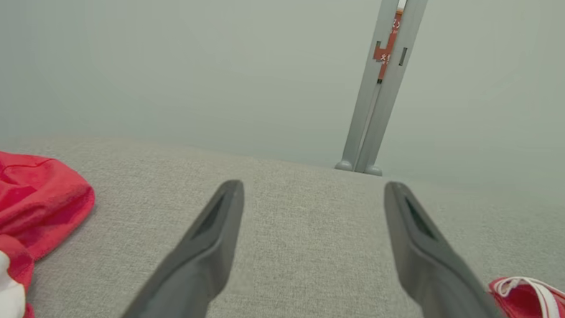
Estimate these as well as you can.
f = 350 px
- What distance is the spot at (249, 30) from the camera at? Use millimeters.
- 664 mm
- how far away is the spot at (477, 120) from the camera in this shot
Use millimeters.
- 722 mm
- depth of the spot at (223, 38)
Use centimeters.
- 67.1 cm
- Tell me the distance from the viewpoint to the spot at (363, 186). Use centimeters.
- 42.4 cm
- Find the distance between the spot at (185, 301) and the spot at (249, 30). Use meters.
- 0.654 m
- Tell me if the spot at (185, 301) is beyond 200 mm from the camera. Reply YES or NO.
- NO
